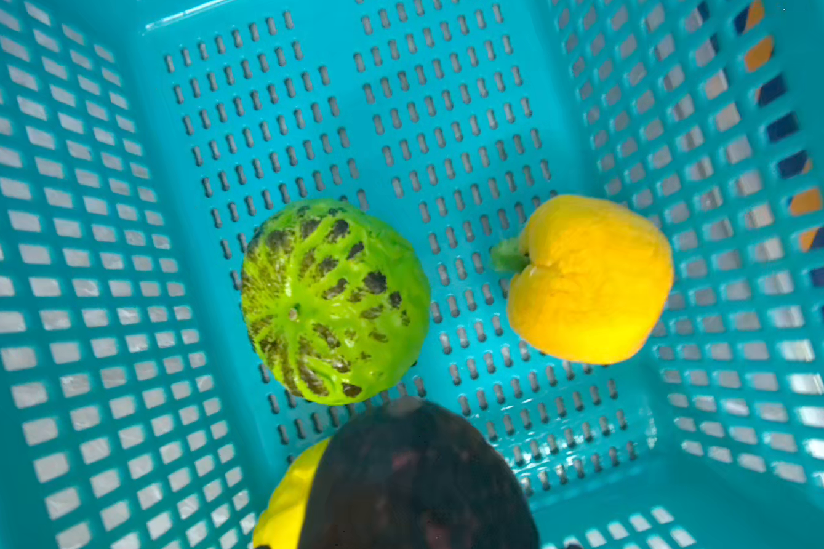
<question>farther from camera: the orange-yellow fruit or the yellow lemon?</question>
<answer>the yellow lemon</answer>
<question>What's the grasp width for the striped green melon ball?</question>
<answer>roughly 6.6 centimeters</answer>
<question>What's the camera depth reading for the teal basket?</question>
<answer>roughly 13.1 centimeters</answer>
